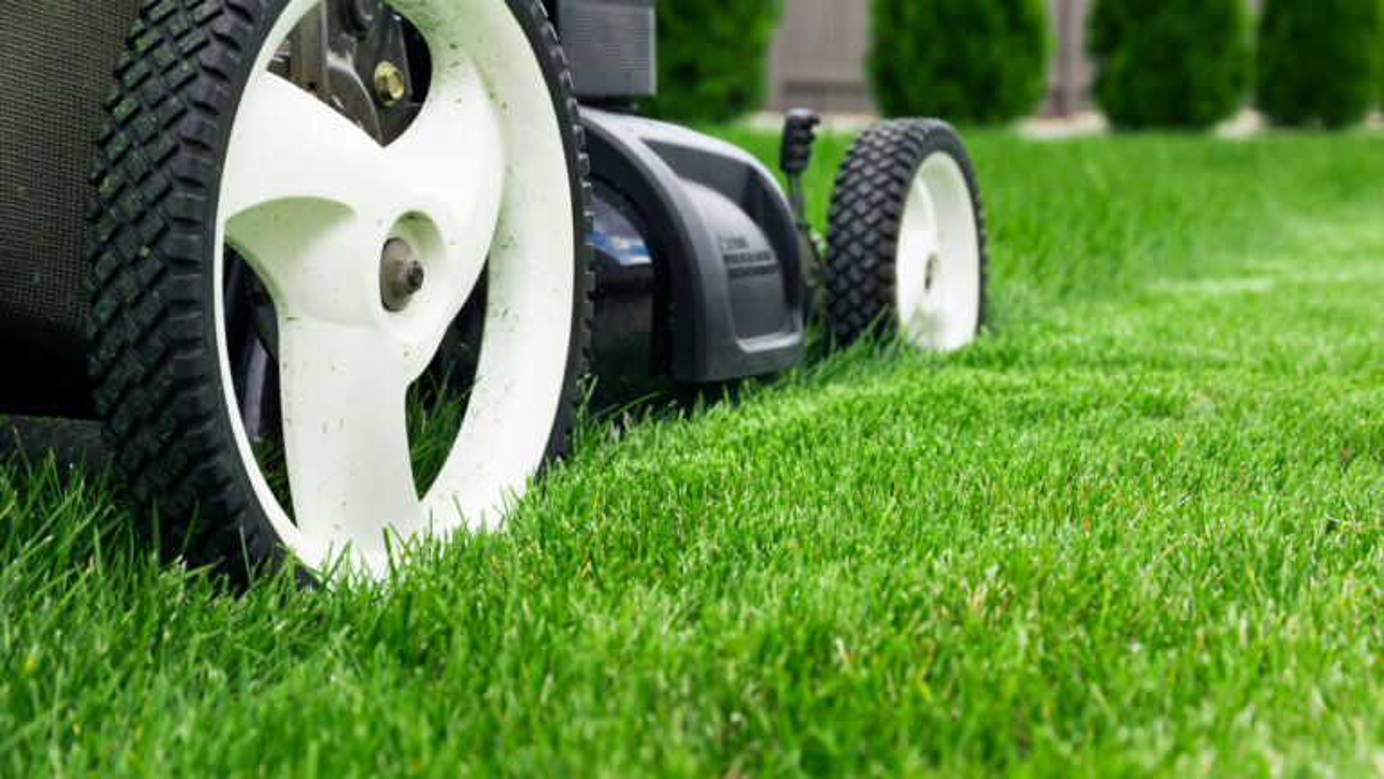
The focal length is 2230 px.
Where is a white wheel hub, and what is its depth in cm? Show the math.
Pixel: (939, 258)
Opposite edges: (937, 350), (939, 152)
Apparent size = sqrt((939 - 937)**2 + (350 - 152)**2) = 198 px
Actual size ~ 17.5 cm
Depth = focal length * actual size / apparent size = 2230 * 17.5 / 198 = 197.1 cm
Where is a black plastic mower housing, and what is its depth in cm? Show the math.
Pixel: (698, 249)
Opposite edges: (608, 112), (770, 372)
Apparent size = sqrt((770 - 608)**2 + (372 - 112)**2) = 306 px
Actual size ~ 22.1 cm
Depth = focal length * actual size / apparent size = 2230 * 22.1 / 306 = 161.1 cm
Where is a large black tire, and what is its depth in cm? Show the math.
Pixel: (882, 224)
Opposite edges: (846, 345), (918, 119)
Apparent size = sqrt((918 - 846)**2 + (345 - 119)**2) = 237 px
Actual size ~ 19.5 cm
Depth = focal length * actual size / apparent size = 2230 * 19.5 / 237 = 183.5 cm
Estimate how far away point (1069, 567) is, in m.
1.275
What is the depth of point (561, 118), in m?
1.397
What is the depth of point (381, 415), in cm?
128.8
